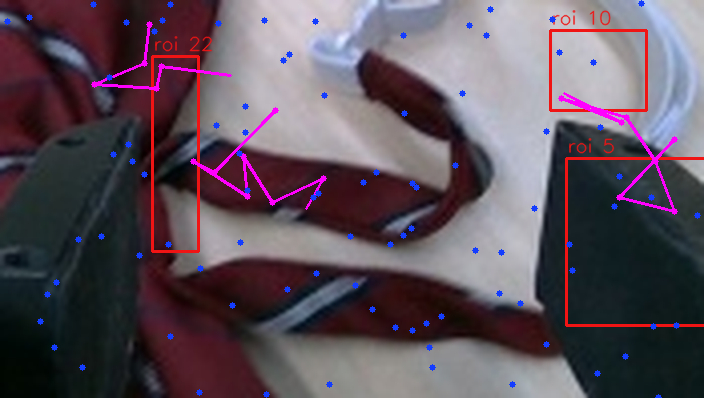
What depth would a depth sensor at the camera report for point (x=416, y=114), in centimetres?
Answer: 18.1 cm
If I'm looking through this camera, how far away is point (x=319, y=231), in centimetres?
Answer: 18.0 cm
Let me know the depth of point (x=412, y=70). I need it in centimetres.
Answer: 18.9 cm
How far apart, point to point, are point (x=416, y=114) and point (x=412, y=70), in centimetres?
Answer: 1.3 cm
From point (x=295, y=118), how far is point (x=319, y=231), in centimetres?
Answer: 2.4 cm
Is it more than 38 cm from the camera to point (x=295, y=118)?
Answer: no
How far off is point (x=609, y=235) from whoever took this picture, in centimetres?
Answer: 9.1 cm
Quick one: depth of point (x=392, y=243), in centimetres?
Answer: 18.0 cm
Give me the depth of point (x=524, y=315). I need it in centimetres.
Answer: 17.4 cm
